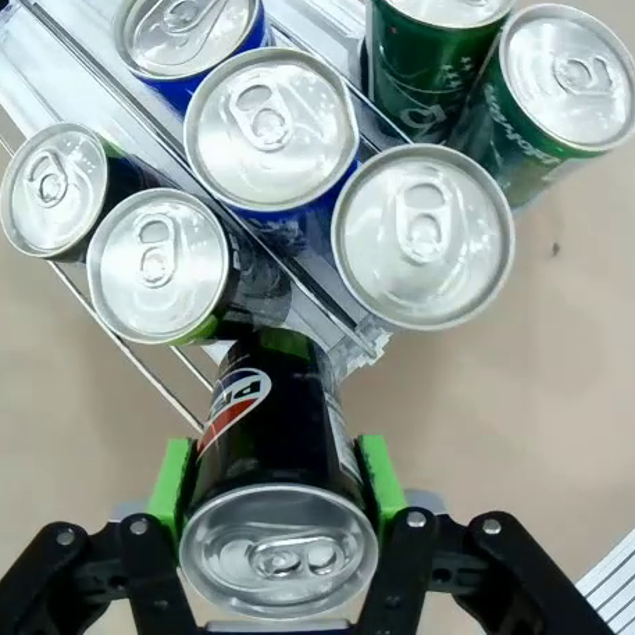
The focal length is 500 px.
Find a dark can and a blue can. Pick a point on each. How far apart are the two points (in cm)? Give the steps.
Dark can: at (175, 279), depth ≈ 16.2 cm
Blue can: at (271, 135), depth ≈ 14.0 cm
Gap in the image plane ≈ 5.2 cm
Depth gap = 16.2 − 14.0 = 2.2 cm
Total distance = √(gap in the image plane² + depth gap²) = √(5.2² + 2.2²) = 5.6 cm
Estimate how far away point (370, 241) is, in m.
0.135
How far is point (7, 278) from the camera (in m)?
0.310
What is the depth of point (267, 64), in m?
0.141
